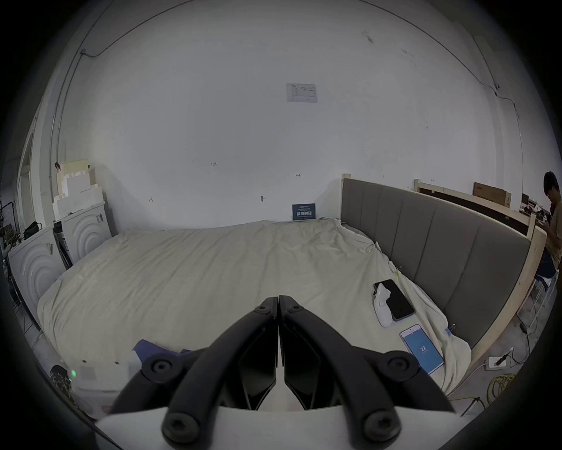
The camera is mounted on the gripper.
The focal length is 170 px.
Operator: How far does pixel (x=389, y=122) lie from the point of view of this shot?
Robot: 40.8 inches
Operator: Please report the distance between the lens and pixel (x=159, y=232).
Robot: 43.3 inches
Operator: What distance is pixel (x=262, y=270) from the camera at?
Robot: 25.0 inches
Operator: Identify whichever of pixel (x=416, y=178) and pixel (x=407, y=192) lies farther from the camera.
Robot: pixel (x=416, y=178)
